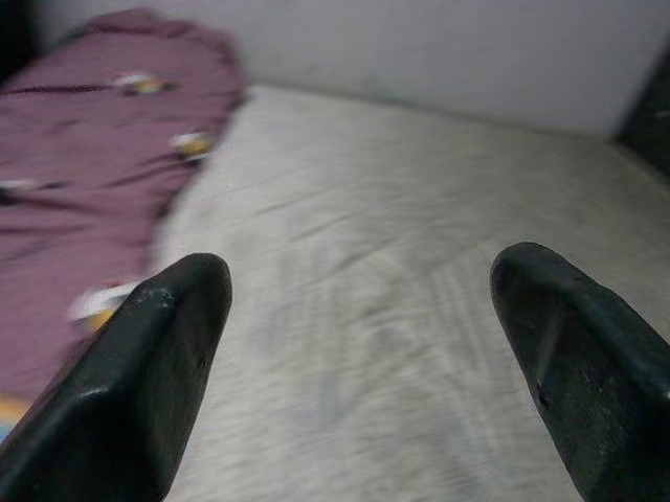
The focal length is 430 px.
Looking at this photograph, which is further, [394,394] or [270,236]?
[270,236]

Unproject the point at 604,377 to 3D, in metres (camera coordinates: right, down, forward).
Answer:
(0.041, 0.019, 0.065)

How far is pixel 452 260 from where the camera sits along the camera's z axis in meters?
0.757

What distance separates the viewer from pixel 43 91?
942 millimetres

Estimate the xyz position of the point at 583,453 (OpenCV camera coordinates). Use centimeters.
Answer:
(4.1, 3.4, 7.1)

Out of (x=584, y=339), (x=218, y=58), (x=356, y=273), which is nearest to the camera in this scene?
(x=584, y=339)

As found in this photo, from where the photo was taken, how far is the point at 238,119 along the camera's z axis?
1.074 m

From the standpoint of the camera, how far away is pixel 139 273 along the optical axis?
58.7 cm

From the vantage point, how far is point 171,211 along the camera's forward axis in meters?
0.740

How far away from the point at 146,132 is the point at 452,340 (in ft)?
2.364

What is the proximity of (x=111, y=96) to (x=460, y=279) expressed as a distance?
871mm

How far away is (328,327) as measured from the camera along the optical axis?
0.589 m

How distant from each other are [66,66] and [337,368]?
0.986 metres

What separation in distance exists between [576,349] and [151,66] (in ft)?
4.062

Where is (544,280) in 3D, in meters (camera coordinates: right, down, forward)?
(0.040, 0.005, 0.081)

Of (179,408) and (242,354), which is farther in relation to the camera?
(242,354)

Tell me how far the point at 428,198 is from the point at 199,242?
1.602ft

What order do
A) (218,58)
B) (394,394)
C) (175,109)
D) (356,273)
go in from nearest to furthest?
(394,394) → (356,273) → (175,109) → (218,58)

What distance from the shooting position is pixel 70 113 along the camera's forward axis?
2.932 feet

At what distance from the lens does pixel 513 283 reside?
0.091 m

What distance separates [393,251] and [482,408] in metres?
0.309

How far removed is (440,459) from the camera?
0.464 m

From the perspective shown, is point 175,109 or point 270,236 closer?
point 270,236
